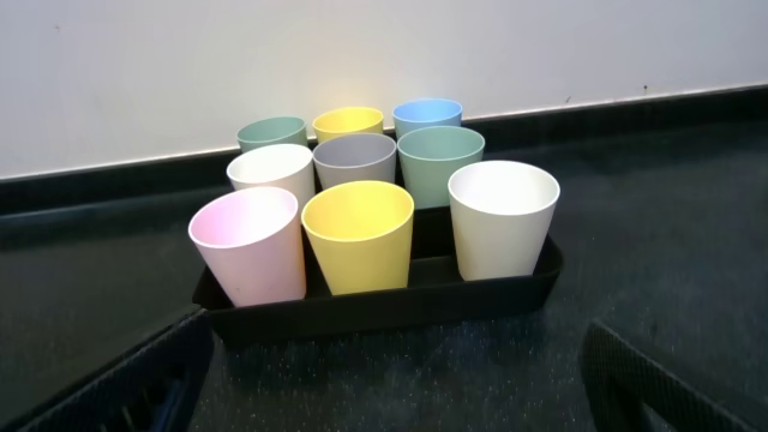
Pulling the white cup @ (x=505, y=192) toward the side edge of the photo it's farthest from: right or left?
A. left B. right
A

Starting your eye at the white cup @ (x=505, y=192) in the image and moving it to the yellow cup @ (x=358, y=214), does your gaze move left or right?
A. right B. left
B

